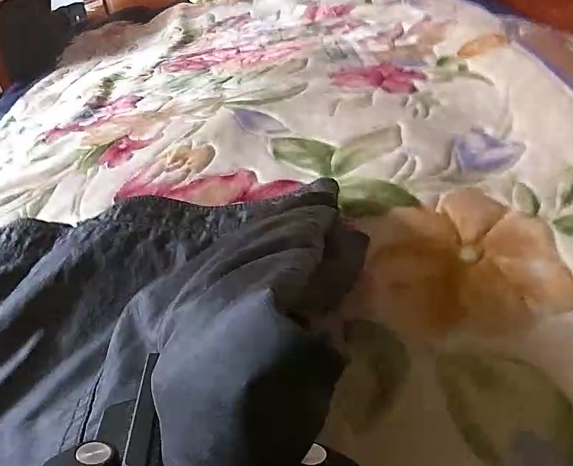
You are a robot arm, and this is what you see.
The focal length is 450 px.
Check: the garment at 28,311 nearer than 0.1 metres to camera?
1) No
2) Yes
1
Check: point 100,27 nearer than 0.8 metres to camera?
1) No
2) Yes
1
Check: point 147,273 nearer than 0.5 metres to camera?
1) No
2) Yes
2
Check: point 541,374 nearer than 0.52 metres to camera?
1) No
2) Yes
2
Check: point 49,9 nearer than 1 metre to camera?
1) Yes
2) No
2
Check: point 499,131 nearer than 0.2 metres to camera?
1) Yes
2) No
2
